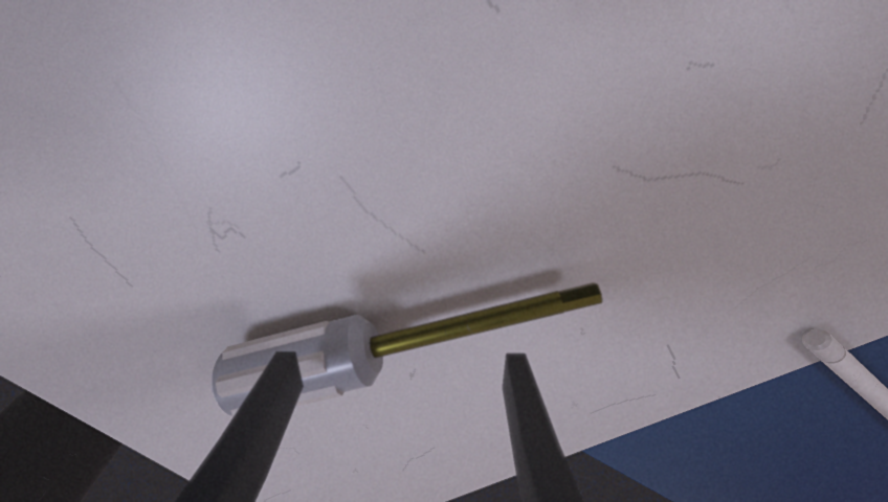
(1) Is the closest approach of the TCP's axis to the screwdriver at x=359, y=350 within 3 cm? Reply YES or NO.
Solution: YES
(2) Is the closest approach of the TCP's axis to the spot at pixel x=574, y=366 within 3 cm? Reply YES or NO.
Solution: NO
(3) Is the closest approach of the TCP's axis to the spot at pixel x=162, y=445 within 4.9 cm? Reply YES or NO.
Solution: NO
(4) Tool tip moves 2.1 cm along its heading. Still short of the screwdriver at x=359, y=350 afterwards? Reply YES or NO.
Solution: NO
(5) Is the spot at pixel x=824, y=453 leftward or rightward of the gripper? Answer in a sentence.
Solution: Relative to the end effector, the spot at pixel x=824, y=453 falls on the right.
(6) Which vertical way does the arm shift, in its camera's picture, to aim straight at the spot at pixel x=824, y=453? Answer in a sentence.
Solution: Going by the hand-eye camera, the hand must shift toward the spot at pixel x=824, y=453 down.
